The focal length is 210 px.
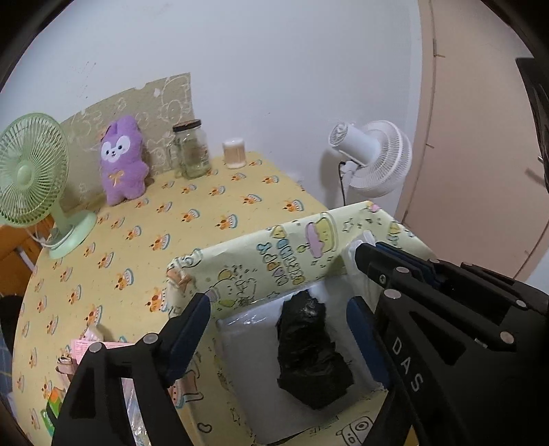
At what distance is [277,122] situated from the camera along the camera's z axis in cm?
59.8

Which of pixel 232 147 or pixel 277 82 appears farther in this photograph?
pixel 277 82

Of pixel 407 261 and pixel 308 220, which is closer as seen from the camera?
pixel 407 261

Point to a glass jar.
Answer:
(192, 149)

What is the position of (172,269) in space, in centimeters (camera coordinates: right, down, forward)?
(-7.3, 2.0, 13.4)

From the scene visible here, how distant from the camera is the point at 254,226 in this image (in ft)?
1.067

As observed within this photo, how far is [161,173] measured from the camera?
20.82 inches

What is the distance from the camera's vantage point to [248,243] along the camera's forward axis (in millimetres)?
157

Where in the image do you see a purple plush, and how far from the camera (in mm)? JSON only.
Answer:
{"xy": [122, 160], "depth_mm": 373}

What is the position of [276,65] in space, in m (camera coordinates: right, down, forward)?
(-0.002, -0.519, 0.471)

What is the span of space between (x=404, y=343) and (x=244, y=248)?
12.7 centimetres

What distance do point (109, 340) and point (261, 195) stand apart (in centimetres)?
34.7

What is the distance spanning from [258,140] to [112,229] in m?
0.485

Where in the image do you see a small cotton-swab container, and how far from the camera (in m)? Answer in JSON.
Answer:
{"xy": [234, 153], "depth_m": 0.484}

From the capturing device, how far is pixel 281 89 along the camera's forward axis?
1.740 feet

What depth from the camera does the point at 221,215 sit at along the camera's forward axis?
0.350m

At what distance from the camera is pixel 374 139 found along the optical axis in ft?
1.908

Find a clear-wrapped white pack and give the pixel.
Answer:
(247, 340)

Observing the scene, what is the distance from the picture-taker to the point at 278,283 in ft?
0.629

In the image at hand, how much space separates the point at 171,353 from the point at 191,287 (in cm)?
8.9

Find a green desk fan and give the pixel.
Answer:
(31,175)

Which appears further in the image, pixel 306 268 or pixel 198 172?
pixel 198 172
